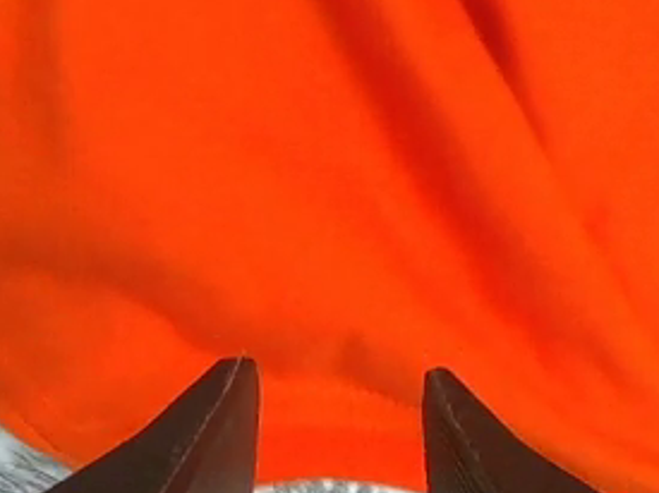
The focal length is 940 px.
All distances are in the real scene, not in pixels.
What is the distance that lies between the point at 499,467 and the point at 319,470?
0.158 m

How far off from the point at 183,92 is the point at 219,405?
0.115m

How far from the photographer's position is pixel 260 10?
222mm

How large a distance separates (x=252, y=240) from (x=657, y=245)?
12.0 centimetres

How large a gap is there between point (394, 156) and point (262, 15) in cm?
4.8

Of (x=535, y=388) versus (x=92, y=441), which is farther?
(x=535, y=388)

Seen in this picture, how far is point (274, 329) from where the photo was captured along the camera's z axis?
0.238 m

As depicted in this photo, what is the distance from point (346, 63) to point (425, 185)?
3.7 cm

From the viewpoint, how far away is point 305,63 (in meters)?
0.228

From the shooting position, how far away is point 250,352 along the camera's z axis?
0.779 feet

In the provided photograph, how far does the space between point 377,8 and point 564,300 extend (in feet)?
0.307

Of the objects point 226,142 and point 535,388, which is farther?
point 535,388

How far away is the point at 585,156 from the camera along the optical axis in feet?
0.843

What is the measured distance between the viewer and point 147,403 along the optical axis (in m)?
0.229

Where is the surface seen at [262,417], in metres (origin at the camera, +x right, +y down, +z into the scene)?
(-0.017, 0.044, 0.242)

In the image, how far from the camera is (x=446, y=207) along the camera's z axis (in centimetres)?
24.4

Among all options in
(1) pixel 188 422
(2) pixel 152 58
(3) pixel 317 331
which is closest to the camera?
(1) pixel 188 422

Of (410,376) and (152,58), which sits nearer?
(152,58)

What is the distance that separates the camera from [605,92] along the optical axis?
255mm

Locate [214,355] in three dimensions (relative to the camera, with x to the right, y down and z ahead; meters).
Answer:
(-0.029, 0.027, 0.234)

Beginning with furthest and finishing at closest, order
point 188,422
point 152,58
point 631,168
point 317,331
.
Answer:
point 631,168
point 317,331
point 152,58
point 188,422

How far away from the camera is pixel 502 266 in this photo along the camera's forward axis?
25.0 cm

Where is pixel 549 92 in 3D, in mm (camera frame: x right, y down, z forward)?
(58, -41, 249)
